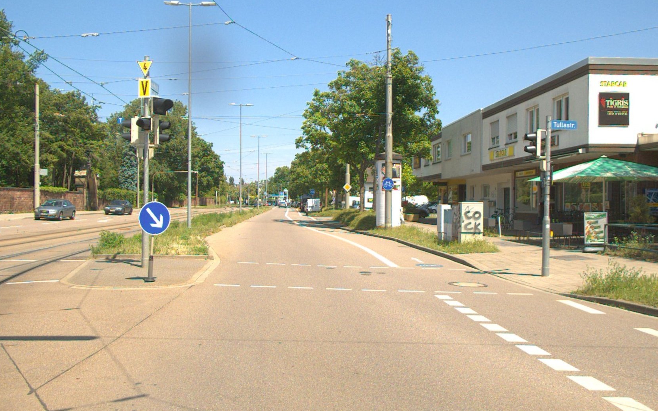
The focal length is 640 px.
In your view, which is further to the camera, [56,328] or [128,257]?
[128,257]

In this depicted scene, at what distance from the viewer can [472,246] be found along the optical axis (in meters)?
20.3

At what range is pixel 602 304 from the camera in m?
11.0

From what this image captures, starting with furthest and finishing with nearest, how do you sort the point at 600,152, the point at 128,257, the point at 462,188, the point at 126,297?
1. the point at 462,188
2. the point at 600,152
3. the point at 128,257
4. the point at 126,297

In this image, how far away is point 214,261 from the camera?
16310 millimetres

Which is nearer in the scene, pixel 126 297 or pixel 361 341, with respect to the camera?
pixel 361 341

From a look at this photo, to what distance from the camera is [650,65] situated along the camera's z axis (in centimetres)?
2568

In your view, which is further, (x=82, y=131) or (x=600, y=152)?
(x=82, y=131)

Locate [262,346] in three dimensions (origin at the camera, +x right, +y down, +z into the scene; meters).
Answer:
(-0.74, 1.49, 7.05)

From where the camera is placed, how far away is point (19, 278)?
13146mm

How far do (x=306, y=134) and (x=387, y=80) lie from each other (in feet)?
50.3

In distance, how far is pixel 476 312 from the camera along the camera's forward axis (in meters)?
9.83

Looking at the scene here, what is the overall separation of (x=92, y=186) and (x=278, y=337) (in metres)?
68.7

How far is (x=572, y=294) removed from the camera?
12.1 metres

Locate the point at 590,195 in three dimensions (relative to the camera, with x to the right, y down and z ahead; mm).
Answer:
(13281, -492, 32667)

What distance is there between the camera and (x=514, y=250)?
20278 millimetres

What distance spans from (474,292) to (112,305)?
666cm

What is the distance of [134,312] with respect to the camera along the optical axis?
9055 mm

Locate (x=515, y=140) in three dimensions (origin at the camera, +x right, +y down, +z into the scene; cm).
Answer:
(992, -332, 3410)

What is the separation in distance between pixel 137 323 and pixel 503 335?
4.66 meters

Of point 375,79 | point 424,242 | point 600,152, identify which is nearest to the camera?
point 424,242

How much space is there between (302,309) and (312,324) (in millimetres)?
1232

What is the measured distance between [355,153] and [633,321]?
3244 centimetres
